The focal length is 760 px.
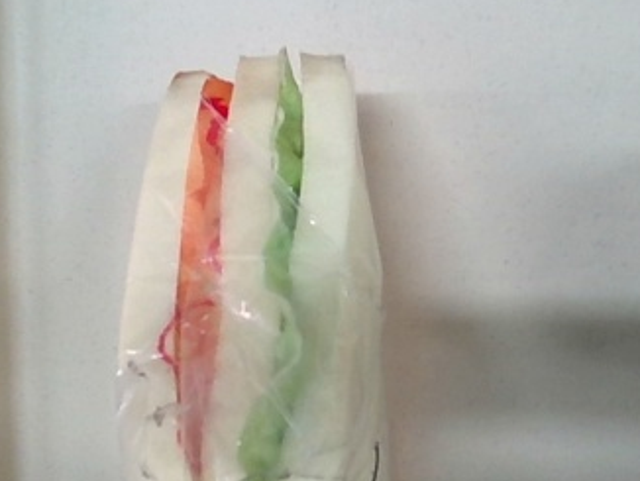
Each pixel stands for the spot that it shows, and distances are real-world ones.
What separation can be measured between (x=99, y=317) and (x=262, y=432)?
0.413ft

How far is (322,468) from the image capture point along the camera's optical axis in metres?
0.132

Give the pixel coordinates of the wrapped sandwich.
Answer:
[254, 372]

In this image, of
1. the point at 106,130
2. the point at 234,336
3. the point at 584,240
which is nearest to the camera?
the point at 234,336

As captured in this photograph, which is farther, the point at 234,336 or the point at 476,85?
the point at 476,85

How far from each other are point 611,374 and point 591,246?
0.037m

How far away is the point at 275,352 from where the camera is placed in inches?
5.48

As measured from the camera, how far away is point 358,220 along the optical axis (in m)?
0.163

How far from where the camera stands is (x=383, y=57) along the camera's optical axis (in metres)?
0.218

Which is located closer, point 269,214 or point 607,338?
point 269,214

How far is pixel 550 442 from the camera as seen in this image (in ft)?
0.719

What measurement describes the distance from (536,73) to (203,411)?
0.441 feet

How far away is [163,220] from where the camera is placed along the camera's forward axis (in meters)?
0.158

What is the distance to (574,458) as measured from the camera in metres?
0.218

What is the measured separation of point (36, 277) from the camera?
244mm

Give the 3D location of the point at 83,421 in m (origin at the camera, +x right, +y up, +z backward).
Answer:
(-0.078, -0.060, -0.246)

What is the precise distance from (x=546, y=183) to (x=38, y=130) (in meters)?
0.154

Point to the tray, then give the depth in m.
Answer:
[607, 20], 0.207 m

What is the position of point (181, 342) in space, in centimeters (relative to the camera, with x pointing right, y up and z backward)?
(-2.6, -1.9, -14.2)
